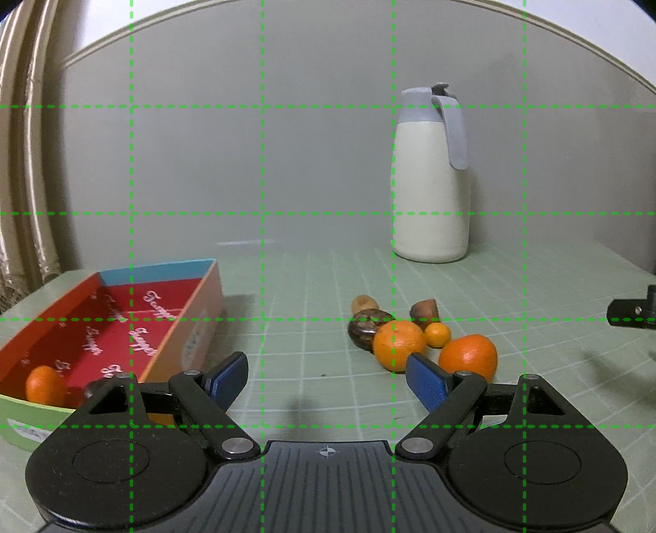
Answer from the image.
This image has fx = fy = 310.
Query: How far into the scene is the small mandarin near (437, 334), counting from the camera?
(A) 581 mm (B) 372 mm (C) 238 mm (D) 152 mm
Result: C
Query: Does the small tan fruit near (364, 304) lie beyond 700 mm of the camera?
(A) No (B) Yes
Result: A
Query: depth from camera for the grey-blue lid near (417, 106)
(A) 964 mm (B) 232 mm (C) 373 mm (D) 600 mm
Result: C
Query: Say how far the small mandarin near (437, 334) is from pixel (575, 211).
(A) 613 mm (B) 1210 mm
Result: A
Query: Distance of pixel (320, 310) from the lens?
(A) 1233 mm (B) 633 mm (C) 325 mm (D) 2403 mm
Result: C
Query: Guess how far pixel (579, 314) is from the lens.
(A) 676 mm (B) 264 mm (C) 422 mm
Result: B
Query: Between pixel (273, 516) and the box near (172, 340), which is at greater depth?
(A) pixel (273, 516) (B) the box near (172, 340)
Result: B
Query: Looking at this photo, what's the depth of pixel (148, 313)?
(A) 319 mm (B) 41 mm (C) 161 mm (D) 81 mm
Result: A
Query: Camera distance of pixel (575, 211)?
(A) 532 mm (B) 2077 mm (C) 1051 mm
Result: A
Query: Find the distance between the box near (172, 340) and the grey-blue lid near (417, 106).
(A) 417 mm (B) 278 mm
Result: A
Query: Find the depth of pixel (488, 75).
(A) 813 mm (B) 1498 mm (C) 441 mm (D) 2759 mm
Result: C
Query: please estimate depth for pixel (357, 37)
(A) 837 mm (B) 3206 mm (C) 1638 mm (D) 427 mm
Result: D
